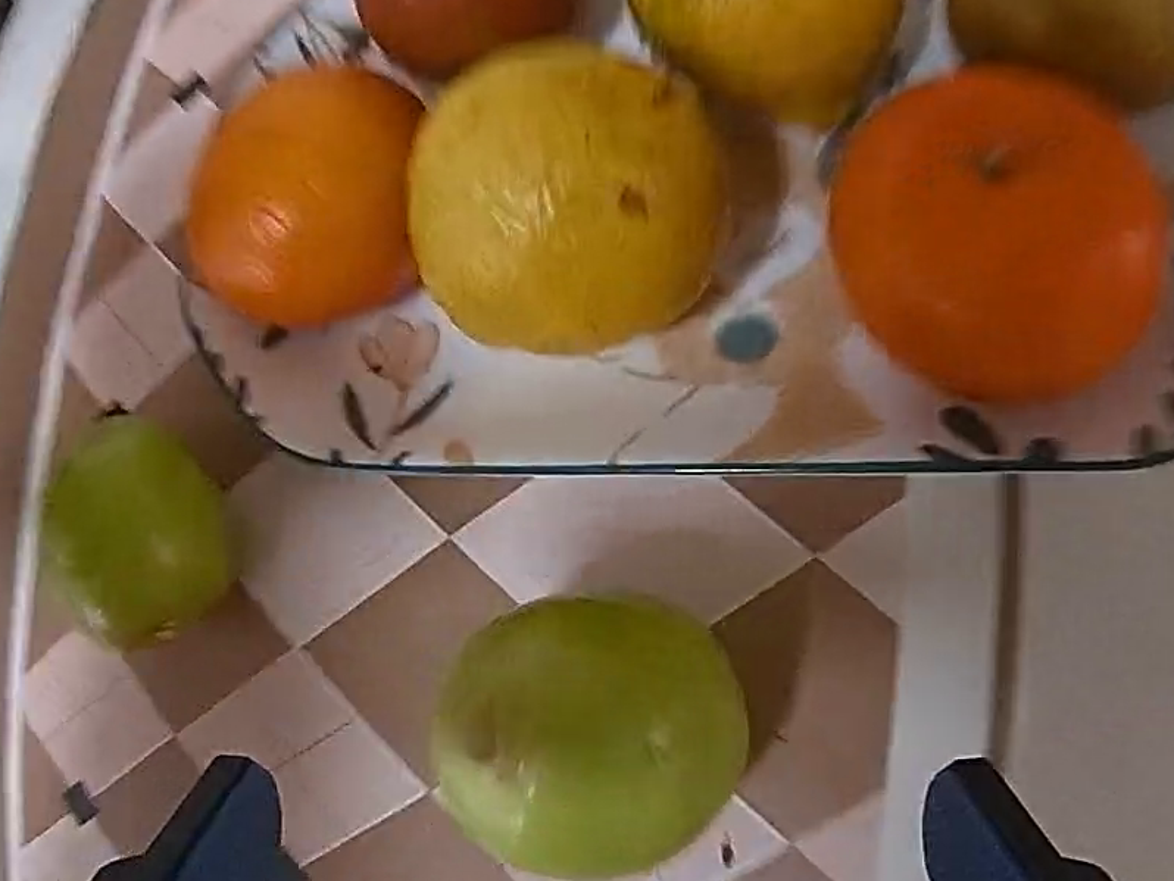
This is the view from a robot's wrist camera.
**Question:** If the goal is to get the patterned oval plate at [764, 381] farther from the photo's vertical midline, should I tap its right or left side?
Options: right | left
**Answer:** left

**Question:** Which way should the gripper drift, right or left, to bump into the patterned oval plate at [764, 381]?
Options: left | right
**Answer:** right

